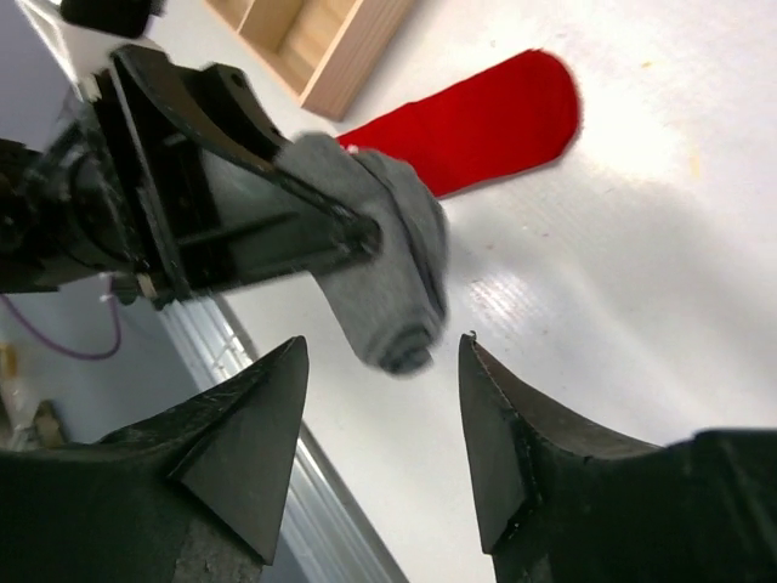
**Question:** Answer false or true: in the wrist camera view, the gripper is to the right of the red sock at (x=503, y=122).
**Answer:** false

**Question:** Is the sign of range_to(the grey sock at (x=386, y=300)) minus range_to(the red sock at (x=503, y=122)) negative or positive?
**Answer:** negative

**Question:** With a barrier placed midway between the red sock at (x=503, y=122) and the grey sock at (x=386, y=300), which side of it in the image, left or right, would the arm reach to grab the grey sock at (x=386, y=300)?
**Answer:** left

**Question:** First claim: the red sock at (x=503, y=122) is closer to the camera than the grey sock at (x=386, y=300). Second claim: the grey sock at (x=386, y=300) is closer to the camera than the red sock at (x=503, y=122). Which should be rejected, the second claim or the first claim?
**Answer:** the first claim

